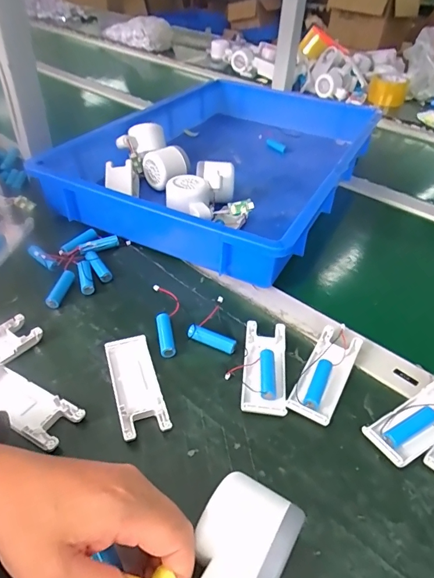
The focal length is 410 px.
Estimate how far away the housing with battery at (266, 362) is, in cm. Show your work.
Endpoints: (277, 323), (271, 415)
Real span: about 8.8 cm
Span in the image = sqrt((277 - 271)^2 + (415 - 323)^2) = 92 px
Depth = focal length * real span / span in the image = 410 * 8.8 / 92 = 39.2 cm
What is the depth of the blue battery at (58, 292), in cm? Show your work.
Endpoints: (72, 271), (49, 308)
Real span: about 4.8 cm
Span in the image = sqrt((72 - 49)^2 + (308 - 271)^2) = 44 px
Depth = focal length * real span / span in the image = 410 * 4.8 / 44 = 44.7 cm
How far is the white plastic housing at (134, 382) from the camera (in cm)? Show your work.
Endpoints: (106, 343), (135, 440)
Real span: about 9.2 cm
Span in the image = sqrt((135 - 106)^2 + (440 - 343)^2) = 101 px
Depth = focal length * real span / span in the image = 410 * 9.2 / 101 = 37.3 cm
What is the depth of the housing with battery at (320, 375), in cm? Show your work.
Endpoints: (343, 326), (298, 414)
Real span: about 9.3 cm
Span in the image = sqrt((343 - 298)^2 + (414 - 326)^2) = 99 px
Depth = focal length * real span / span in the image = 410 * 9.3 / 99 = 38.5 cm
